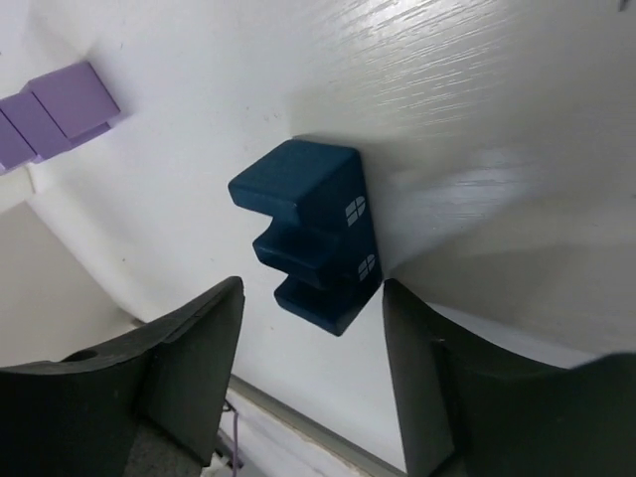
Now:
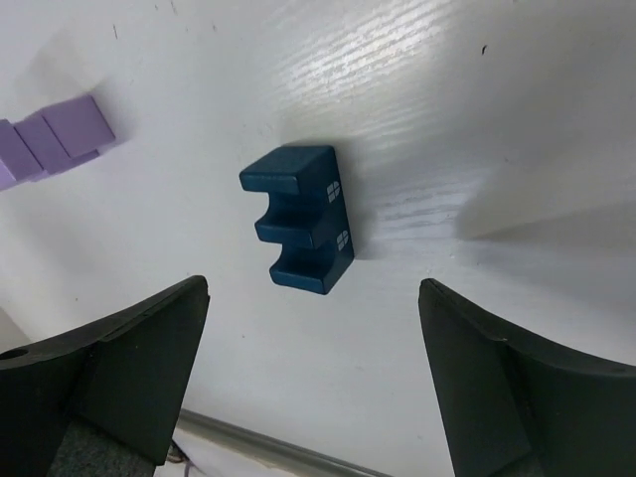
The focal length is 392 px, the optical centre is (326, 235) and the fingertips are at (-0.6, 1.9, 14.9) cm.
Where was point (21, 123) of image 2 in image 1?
[7, 101]
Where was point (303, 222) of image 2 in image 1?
[311, 253]
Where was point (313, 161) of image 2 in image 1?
[322, 180]
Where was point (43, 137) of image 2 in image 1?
[33, 116]
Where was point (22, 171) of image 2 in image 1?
[13, 158]
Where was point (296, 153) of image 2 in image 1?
[305, 160]
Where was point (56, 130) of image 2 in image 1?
[48, 107]
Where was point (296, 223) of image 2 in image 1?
[303, 253]
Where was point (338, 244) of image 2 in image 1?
[359, 274]
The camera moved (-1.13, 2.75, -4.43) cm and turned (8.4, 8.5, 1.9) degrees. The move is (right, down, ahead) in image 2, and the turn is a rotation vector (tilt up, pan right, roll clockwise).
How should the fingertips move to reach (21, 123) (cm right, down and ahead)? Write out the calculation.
Same point in image 1: (7, 101)
Lens distortion: small
Without the rotation = (7, 101) rotated by (-8.4, -8.5, -1.9) degrees = (-91, 161)
Disparity in x = -91 − 21 = -112 px
Pixels from centre = -91 − 326 = -417 px
Depth = (focal length × move right − pixels from centre × move ahead) ÷ disparity = (392 × (-1.13) − (-417) × (-4.43)) ÷ (-112) = (-442.96 − 1847.31) ÷ (-112) = -2290.27 ÷ (-112) = 20.4 cm
Right of the camera ≈ -16.2 cm
Down from the camera ≈ -5.9 cm
From the fingertips = (right, down, depth) − fingertips = (-16.2, -5.9, 20.4) − (-0.6, 1.9, 14.9) = (-15.6, -7.8, 5.5) cm
Between the fingers? no
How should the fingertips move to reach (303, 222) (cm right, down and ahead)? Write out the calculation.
Same point in image 1: (311, 253)
Lens distortion: small
Without the rotation = (311, 253) rotated by (-8.4, -8.5, -1.9) degrees = (253, 314)
Disparity in y = 314 − 222 = 92 px
Pixels from centre = 314 − 235 = 79 px
Depth = (focal length × move down − pixels from centre × move ahead) ÷ disparity = (392 × 2.75 − 79 × (-4.43)) ÷ 92 = (1078 − (-349.97)) ÷ 92 = 1427.97 ÷ 92 = 15.5 cm
Right of the camera = (x − centre x) × depth ÷ focal length = (303 − 326) × 15.5 ÷ 392 = -0.9 cm
Down from the camera = (y − centre y) × depth ÷ focal length = (222 − 235) × 15.5 ÷ 392 = -0.5 cm
From the fingertips = (right, down, depth) − fingertips = (-0.9, -0.5, 15.5) − (-0.6, 1.9, 14.9) = (-0.3, -2.4, 0.6) cm
Between the fingers? no
